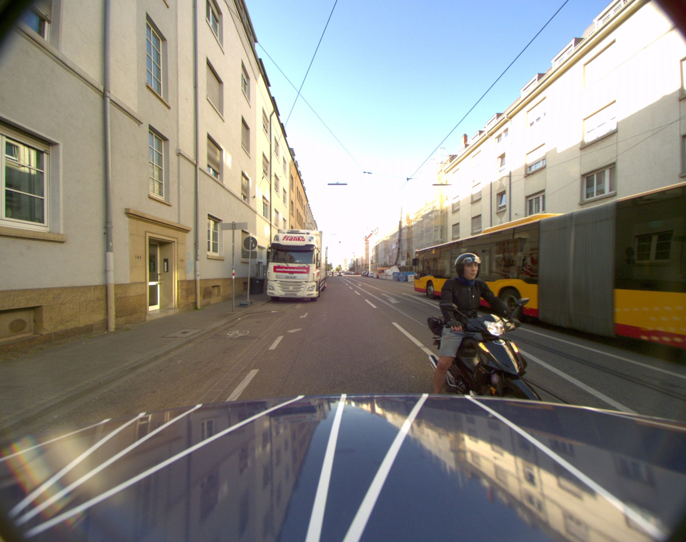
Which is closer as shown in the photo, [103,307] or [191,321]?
[103,307]

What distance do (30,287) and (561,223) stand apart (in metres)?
10.6

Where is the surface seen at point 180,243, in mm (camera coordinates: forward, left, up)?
(8294, 5625, 1040)

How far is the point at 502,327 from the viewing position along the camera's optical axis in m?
2.35

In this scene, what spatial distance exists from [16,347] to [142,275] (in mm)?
2808

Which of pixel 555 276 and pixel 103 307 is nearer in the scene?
pixel 103 307

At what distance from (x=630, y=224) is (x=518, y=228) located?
2860 millimetres

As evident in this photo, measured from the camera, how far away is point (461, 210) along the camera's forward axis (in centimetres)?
2768

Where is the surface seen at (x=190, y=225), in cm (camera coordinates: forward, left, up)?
(890, 568, 178)

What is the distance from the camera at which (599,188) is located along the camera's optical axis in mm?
13665

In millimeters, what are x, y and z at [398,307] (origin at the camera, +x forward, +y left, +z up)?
(10787, -2416, -1512)

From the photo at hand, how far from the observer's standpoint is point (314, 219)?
63.1m

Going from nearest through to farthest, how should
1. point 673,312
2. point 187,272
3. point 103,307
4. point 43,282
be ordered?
point 673,312 → point 43,282 → point 103,307 → point 187,272

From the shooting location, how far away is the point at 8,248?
3891 millimetres

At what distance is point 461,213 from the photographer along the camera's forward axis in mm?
27687

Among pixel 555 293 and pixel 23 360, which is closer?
pixel 23 360

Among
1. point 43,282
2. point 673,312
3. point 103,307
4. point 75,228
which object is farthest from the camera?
point 103,307

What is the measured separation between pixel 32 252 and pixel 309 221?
4896 cm

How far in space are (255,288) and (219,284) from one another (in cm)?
387

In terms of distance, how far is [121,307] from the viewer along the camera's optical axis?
234 inches

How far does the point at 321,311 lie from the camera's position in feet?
32.9

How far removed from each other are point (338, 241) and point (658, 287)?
3081 cm

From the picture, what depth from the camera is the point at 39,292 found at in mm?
4340
